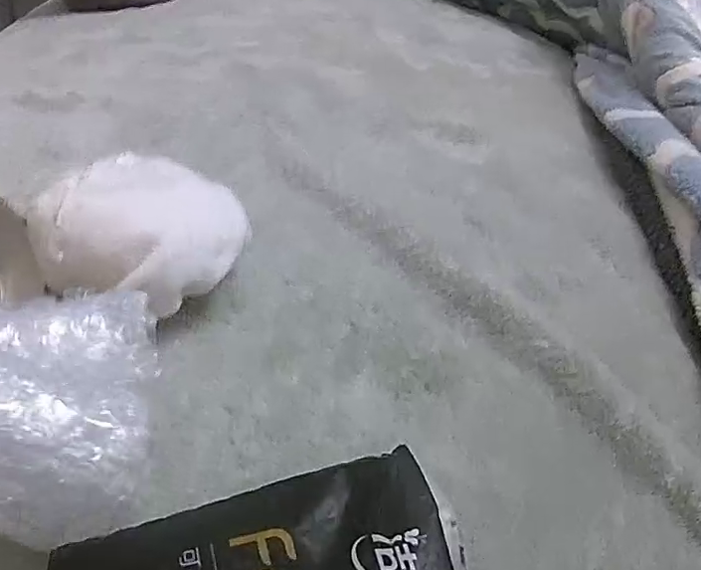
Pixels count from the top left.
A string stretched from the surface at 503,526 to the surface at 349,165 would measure 189 millimeters.
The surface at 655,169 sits 326 millimeters from the camera.
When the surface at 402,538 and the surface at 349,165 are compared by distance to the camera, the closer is the surface at 402,538.
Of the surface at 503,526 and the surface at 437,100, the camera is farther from the surface at 437,100.
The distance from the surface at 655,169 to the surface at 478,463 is 253 millimeters.
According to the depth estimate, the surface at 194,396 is 158 millimeters from the camera.
